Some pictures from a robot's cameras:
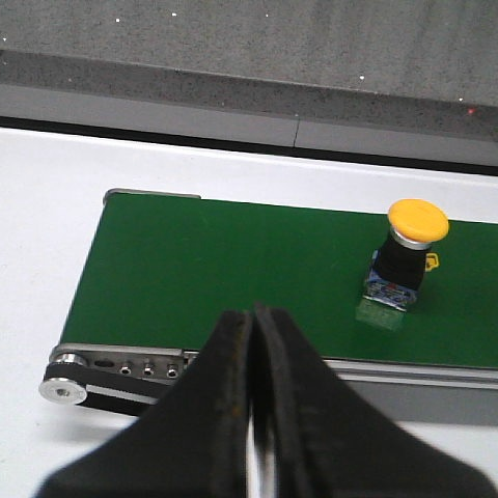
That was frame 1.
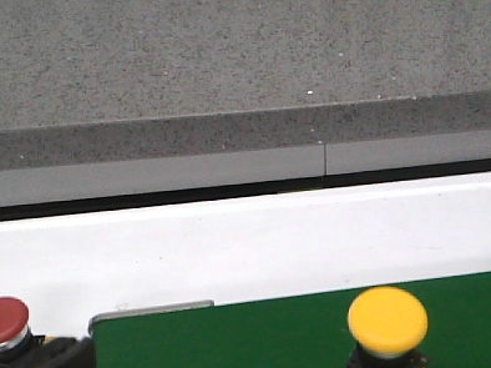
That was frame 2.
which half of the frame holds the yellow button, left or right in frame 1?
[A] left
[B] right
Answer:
[B]
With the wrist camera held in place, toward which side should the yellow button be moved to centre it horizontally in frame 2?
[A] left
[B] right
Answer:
[A]
